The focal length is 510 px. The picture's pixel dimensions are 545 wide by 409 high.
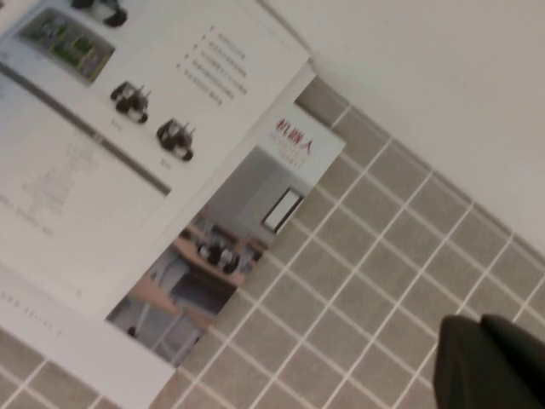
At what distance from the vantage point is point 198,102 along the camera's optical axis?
425 mm

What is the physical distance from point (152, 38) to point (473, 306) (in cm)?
36.7

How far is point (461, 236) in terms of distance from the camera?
491 millimetres

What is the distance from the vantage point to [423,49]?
36.8 centimetres

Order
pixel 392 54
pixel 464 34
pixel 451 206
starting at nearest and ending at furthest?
pixel 464 34, pixel 392 54, pixel 451 206

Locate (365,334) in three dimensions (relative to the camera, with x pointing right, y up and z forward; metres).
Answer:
(0.083, -0.104, 0.453)

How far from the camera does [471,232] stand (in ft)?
1.62

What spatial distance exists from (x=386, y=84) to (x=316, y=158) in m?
0.09

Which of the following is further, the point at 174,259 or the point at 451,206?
the point at 451,206

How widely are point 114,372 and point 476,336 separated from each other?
343mm

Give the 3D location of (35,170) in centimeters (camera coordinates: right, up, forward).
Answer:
(-17.2, 3.3, 38.1)

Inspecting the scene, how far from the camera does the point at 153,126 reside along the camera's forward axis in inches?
16.16

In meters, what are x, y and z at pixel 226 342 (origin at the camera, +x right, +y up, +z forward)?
(-0.037, -0.104, 0.424)

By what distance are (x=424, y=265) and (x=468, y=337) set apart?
15.28 inches

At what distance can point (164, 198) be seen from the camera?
412 millimetres

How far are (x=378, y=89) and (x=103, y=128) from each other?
228 mm

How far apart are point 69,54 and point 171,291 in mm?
202

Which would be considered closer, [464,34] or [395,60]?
[464,34]

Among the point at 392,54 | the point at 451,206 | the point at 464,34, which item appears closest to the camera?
the point at 464,34

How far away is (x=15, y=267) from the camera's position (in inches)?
14.87

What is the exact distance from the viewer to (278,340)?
1.425 feet

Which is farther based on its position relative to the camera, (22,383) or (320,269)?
(320,269)

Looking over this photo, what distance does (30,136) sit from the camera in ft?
1.26
